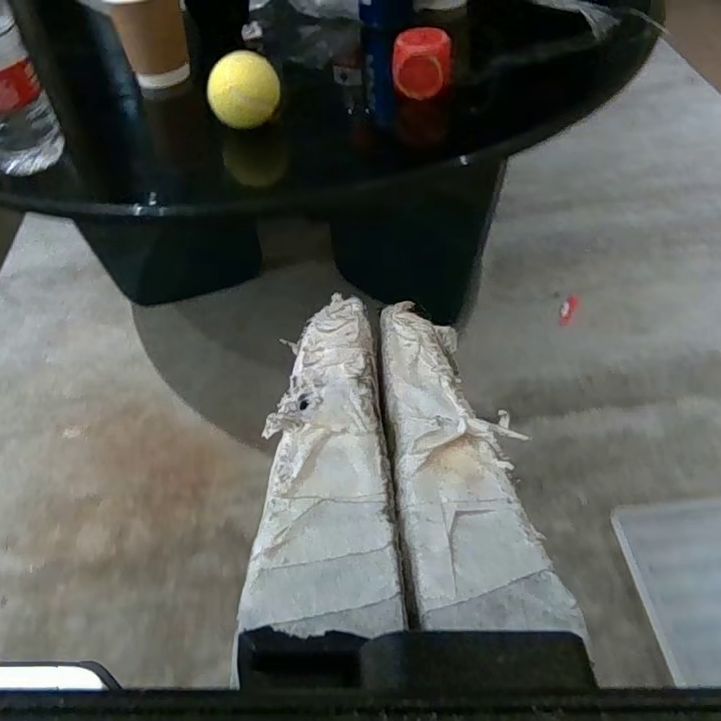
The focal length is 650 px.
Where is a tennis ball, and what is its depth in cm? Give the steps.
Location: (245, 78)
Edge pixels: (243, 50), (243, 128)
Size in the image = 128 - 50 = 78 px
Real size ≈ 6.6 cm
Depth = focal length · real size / size in the image = 650 · 6.6 / 78 = 55.0 cm
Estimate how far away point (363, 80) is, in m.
0.655
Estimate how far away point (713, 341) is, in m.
0.922
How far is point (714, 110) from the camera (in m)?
1.324
